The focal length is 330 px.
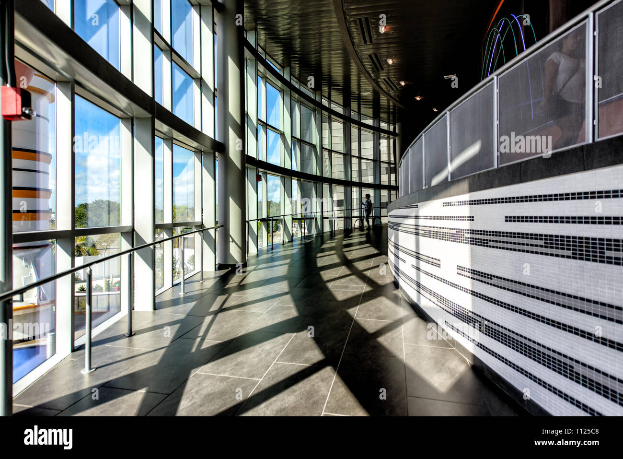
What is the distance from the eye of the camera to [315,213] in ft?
57.0

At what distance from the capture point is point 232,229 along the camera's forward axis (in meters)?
8.77

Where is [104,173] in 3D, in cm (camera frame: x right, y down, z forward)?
(-306, -82, 482)

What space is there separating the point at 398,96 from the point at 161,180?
13.1m

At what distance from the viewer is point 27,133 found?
134 inches

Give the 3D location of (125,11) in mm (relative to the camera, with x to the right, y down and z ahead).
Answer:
(-2911, -3402, 5090)

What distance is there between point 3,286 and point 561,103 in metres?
4.36

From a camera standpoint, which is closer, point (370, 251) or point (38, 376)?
point (38, 376)

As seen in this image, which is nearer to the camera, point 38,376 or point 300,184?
point 38,376

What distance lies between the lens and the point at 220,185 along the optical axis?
8.69 meters

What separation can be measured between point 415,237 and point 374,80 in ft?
33.7

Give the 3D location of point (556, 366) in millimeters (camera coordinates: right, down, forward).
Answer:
(1706, 954, 2266)

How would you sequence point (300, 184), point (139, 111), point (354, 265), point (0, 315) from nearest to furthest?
point (0, 315) → point (139, 111) → point (354, 265) → point (300, 184)

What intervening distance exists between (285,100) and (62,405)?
13.7 meters

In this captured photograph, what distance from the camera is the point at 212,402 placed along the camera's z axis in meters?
2.62

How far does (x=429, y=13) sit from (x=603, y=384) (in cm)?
972

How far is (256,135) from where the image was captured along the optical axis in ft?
37.1

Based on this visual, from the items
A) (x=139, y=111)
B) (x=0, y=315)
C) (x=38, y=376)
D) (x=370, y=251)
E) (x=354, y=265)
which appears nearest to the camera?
(x=0, y=315)

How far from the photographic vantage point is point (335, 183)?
59.5 feet

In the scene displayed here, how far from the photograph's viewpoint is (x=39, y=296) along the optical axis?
353cm

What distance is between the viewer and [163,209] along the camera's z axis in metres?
6.75

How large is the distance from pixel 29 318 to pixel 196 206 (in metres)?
5.23

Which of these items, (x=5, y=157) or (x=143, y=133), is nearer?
(x=5, y=157)
